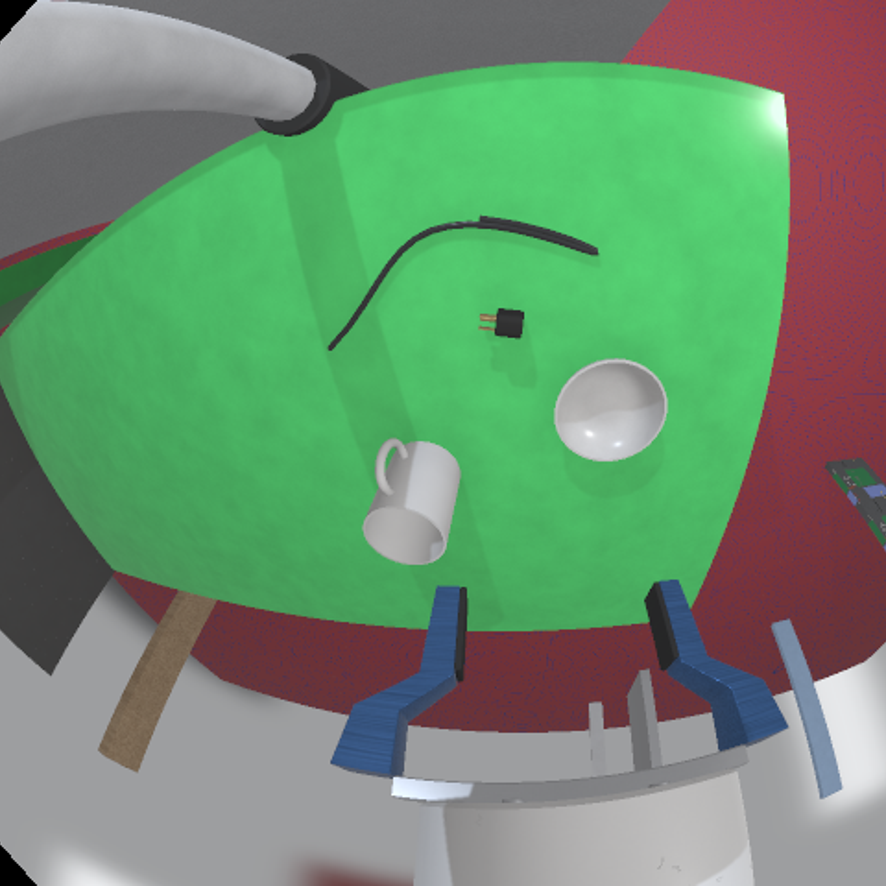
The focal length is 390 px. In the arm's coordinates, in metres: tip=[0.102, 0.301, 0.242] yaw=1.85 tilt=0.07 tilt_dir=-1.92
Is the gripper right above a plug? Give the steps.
Plug: pixel (504, 322)
Spot straight below the gripper: (535, 319)
Error right in the image ≈ -0.029 m
Error up in the image ≈ 0.004 m
Image right, in the arm's axes = (cos(yaw), sin(yaw)) = (cos(1.85), sin(1.85)) = (-0.276, 0.961)
Image up, in the arm's axes = (-sin(yaw), cos(yaw)) = (-0.961, -0.276)
Move = error right * image right + error up * image up = -0.029 * (-0.276, 0.961) + 0.004 * (-0.961, -0.276) = (0.004, -0.029) m
Target = tip + move = (0.102, 0.301) + (0.004, -0.029) = (0.106, 0.272) m
Distance to move = sqrt(0.004^2 + (-0.029)^2) = 0.029 m
Lined up (within 0.02 m)? 0.029 >= 0.02, so no
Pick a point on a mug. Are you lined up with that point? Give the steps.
Mug: pixel (419, 491)
Spot straight below the gripper: (535, 319)
Error right in the image ≈ -0.110 m
Error up in the image ≈ -0.155 m
Image right, in the arm's axes = (cos(yaw), sin(yaw)) = (cos(1.85), sin(1.85)) = (-0.276, 0.961)
Image up, in the arm's axes = (-sin(yaw), cos(yaw)) = (-0.961, -0.276)
Move = error right * image right + error up * image up = -0.110 * (-0.276, 0.961) + (-0.155) * (-0.961, -0.276) = (0.179, -0.063) m
Target = tip + move = (0.102, 0.301) + (0.179, -0.063) = (0.281, 0.238) m
Distance to move = sqrt(0.179^2 + (-0.063)^2) = 0.190 m
Lined up (within 0.02 m)? 0.190 >= 0.02, so no
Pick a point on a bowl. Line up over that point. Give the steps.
Bowl: pixel (610, 410)
Spot straight below the gripper: (535, 319)
Error right in the image ≈ 0.088 m
Error up in the image ≈ -0.098 m
Image right, in the arm's axes = (cos(yaw), sin(yaw)) = (cos(1.85), sin(1.85)) = (-0.276, 0.961)
Image up, in the arm's axes = (-sin(yaw), cos(yaw)) = (-0.961, -0.276)
Move = error right * image right + error up * image up = 0.088 * (-0.276, 0.961) + (-0.098) * (-0.961, -0.276) = (0.070, 0.112) m
Target = tip + move = (0.102, 0.301) + (0.070, 0.112) = (0.172, 0.413) m
Distance to move = sqrt(0.070^2 + 0.112^2) = 0.132 m
Lined up before moving (within 0.02 m)? 0.132 >= 0.02, so no
